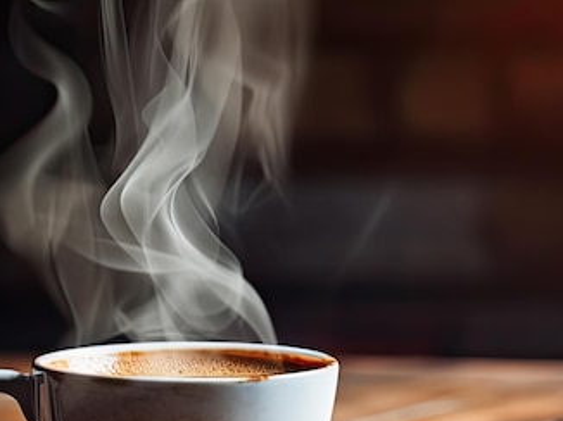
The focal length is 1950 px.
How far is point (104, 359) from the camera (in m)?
0.604
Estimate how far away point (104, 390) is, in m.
0.541
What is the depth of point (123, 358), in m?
0.609
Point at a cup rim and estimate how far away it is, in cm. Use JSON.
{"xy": [182, 344], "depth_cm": 62.2}
